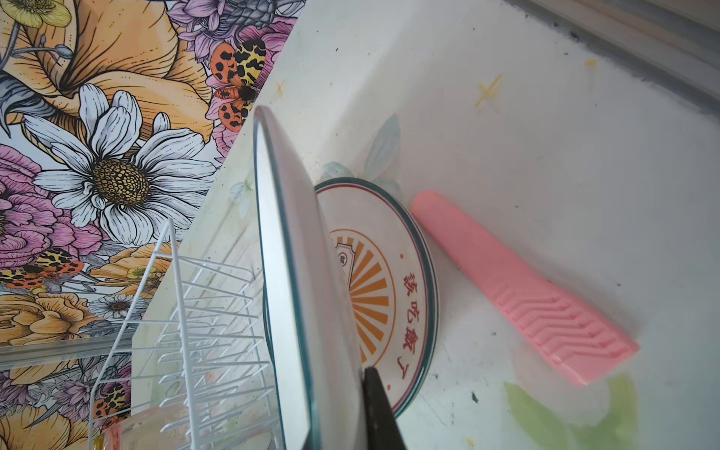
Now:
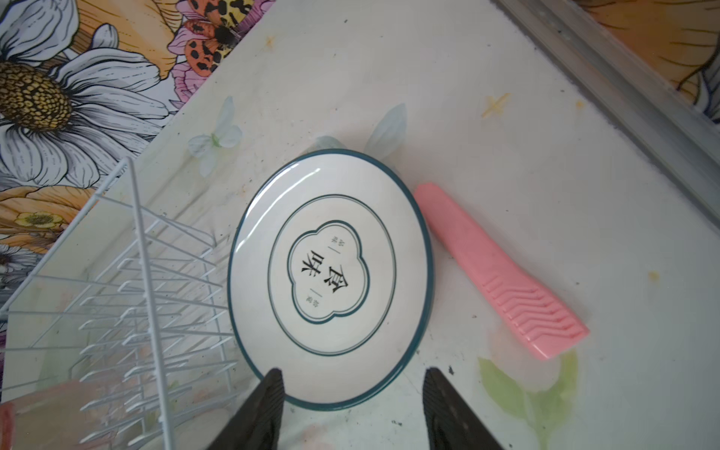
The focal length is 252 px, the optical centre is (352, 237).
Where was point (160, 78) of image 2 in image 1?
[204, 142]
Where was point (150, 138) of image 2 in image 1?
[205, 193]
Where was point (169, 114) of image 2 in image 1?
[216, 169]
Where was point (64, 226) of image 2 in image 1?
[159, 275]
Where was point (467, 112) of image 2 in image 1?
[459, 107]
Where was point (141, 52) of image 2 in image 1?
[187, 126]
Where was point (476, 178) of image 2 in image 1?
[477, 175]
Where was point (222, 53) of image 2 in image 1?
[247, 108]
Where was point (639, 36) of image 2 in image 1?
out of view
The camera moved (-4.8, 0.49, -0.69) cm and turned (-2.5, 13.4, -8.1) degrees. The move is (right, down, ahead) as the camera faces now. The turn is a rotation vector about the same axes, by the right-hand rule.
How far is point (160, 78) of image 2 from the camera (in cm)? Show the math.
Match in image 1: (204, 142)
Lens distortion: small, but non-square pixels can throw off triangulation
Depth ≈ 39.6 cm
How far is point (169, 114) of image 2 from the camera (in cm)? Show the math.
Match in image 1: (216, 169)
Lens distortion: small
Without the rotation = (216, 169) rotated by (2.5, -13.4, 8.1) degrees = (139, 117)
Parallax in x = 139 − 169 = -30 px
Pixels from centre = 139 − 352 = -213 px
Depth = (focal length × move right − pixels from centre × move ahead) / parallax = (252 × (-4.8) − (-213) × (-0.69)) / (-30) = (-1209.6 − 146.97) / (-30) = -1356.57 / (-30) = 45.2 cm
